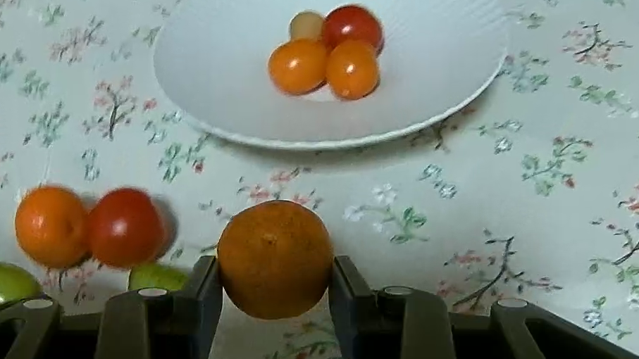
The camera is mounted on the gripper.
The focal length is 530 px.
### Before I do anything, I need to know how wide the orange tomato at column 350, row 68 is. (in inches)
I'd estimate 1.2 inches.

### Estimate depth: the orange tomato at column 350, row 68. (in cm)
The orange tomato at column 350, row 68 sits about 29.0 centimetres away.

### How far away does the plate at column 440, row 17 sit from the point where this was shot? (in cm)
Approximately 31.8 centimetres.

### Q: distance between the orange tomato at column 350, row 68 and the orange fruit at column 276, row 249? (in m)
Estimated: 0.176 metres.

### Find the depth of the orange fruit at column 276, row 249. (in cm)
About 13.4 centimetres.

